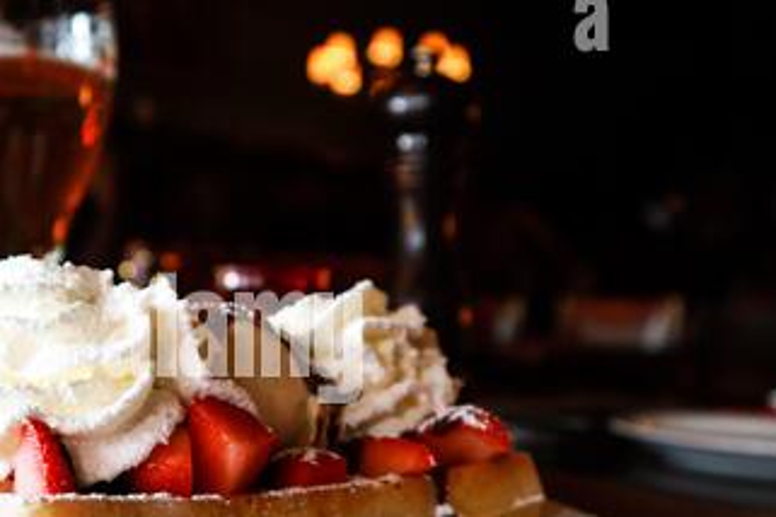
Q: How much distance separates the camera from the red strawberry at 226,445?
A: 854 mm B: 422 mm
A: B
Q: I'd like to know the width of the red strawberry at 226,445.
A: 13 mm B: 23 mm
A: B
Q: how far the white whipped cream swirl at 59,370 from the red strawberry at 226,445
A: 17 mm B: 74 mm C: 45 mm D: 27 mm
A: C
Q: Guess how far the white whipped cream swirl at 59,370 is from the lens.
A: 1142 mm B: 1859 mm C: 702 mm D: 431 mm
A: D
